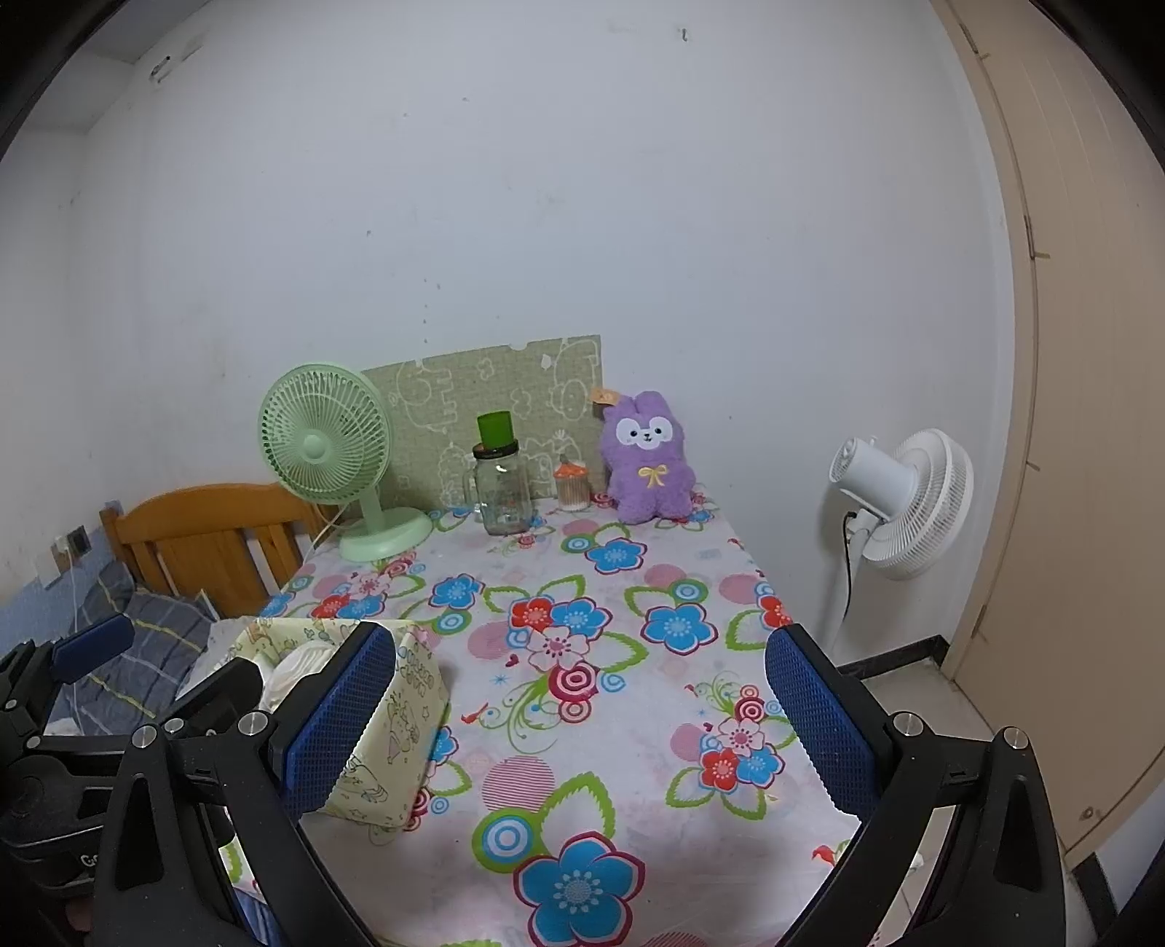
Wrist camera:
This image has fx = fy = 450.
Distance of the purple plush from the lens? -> Approximately 685 mm
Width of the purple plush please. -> Approximately 120 mm
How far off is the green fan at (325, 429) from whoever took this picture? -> Approximately 537 mm
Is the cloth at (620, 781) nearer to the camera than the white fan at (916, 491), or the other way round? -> The cloth
